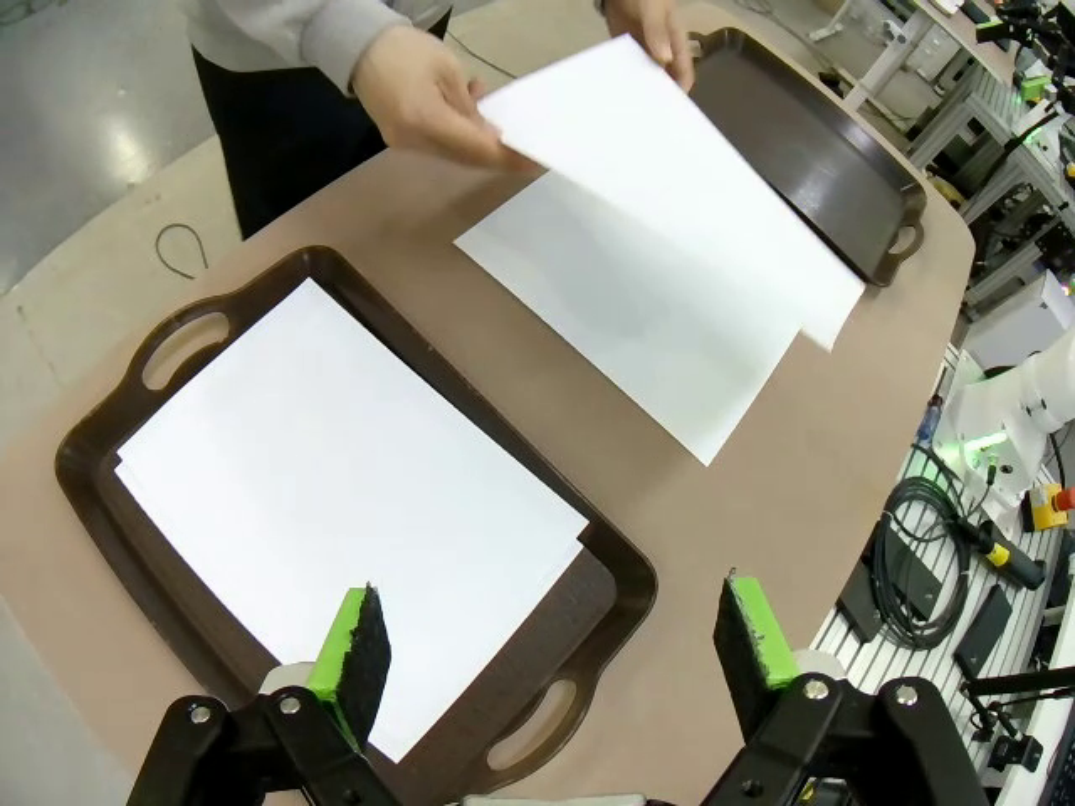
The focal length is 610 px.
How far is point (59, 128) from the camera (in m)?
1.46
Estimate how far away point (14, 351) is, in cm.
118.0
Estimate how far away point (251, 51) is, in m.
0.51
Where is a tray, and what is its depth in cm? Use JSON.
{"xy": [580, 625], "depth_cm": 42.6}
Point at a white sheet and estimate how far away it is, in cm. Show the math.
Pixel: (588, 269)
Edge pixels: (524, 191), (755, 396)
Span in pixels = sqrt((755 - 524)**2 + (396 - 191)**2) = 309 px
Physical span ~ 29.3 cm
Distance from the camera = focal length * physical span / span in pixels = 610 * 29.3 / 309 = 57.8 cm
